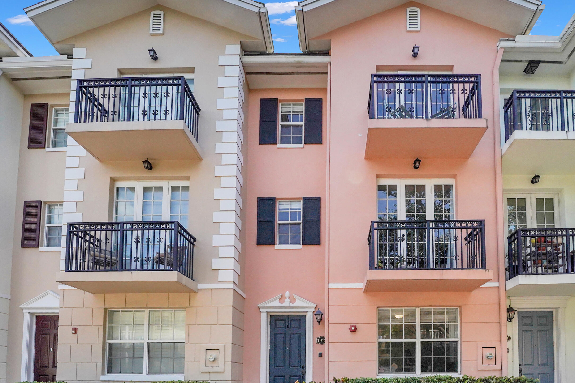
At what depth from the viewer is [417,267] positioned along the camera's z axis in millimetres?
12678

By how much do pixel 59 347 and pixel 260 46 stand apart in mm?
7828

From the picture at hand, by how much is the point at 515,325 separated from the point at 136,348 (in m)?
8.23

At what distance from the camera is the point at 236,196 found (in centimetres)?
1405

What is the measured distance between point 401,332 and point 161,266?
5.17m

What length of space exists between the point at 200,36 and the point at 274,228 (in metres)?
4.67

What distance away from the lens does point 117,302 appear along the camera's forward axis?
45.3 ft

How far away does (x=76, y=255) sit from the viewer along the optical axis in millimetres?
12899

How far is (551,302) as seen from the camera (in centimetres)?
1412

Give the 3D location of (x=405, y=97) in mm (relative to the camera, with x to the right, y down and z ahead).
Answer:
(2470, -1971, 13575)

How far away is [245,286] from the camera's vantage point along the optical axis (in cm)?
1480

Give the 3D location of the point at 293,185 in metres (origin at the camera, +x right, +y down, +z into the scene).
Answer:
(0.13, -0.13, 15.10)

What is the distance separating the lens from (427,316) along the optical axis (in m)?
13.6

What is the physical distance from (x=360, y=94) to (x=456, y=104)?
2084mm

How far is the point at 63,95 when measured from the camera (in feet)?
53.1

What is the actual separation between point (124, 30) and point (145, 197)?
12.7 feet

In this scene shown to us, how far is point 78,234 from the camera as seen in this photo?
13.0 metres

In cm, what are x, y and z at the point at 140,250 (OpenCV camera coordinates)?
(-307, 123, 1365)
